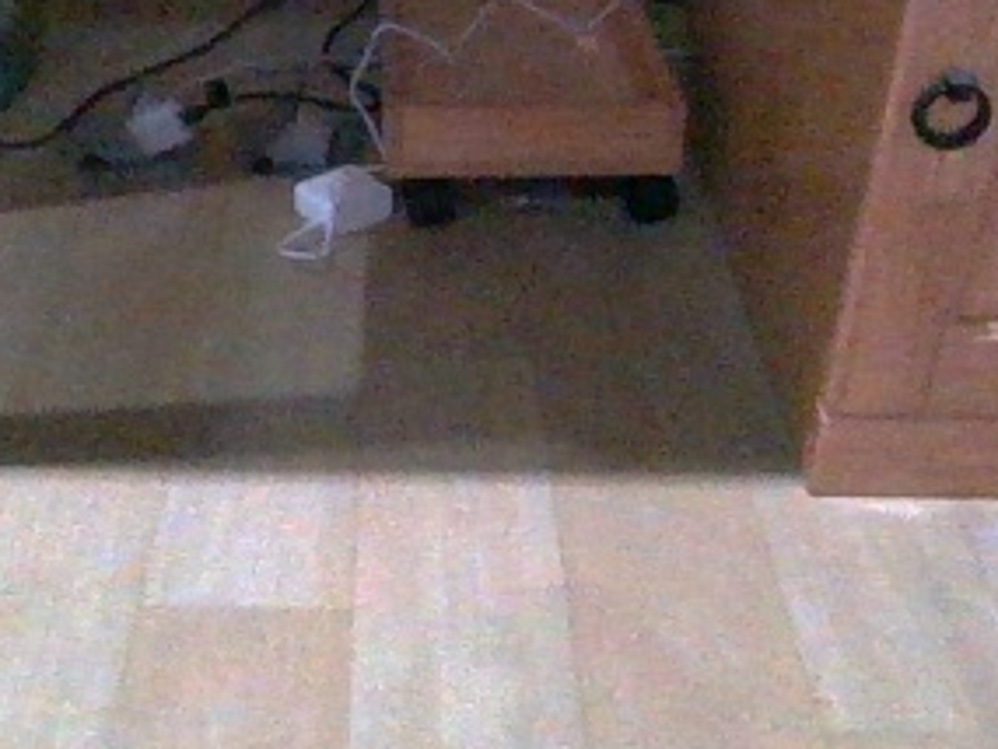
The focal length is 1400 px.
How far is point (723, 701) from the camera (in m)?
0.76
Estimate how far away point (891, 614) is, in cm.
81.5
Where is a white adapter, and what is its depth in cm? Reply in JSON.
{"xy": [344, 204], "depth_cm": 118.8}
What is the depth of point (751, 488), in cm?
90.8
